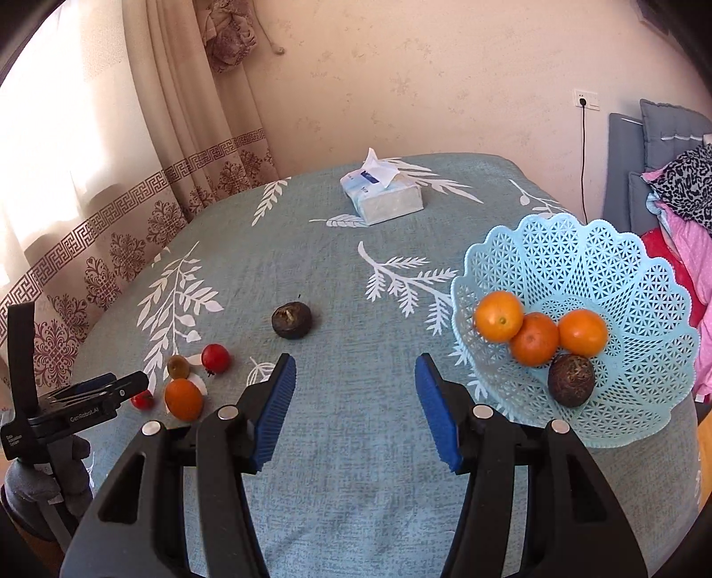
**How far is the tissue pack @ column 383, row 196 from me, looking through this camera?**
about 35.5 centimetres

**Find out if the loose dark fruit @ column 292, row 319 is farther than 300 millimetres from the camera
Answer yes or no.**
no

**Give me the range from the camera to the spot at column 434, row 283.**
about 26.5 centimetres

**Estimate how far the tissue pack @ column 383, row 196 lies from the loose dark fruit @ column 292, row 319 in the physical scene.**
about 21.4 centimetres

